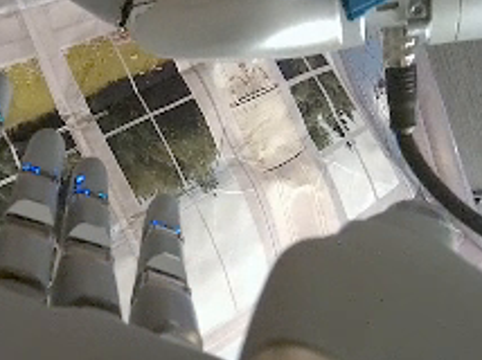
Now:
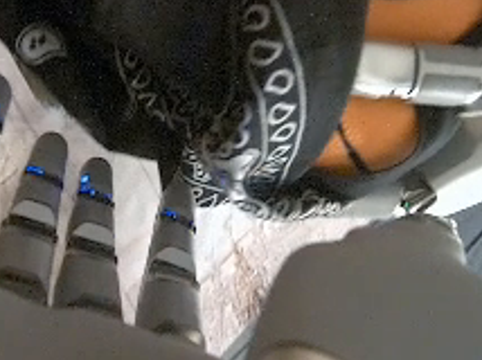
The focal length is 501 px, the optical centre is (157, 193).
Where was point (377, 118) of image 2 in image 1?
hidden
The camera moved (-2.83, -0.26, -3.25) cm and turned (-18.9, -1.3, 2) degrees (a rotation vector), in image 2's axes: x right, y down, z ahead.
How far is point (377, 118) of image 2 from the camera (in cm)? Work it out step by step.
Same point in image 1: hidden, so can't triangulate
Estimated depth ≈ 20.6 cm
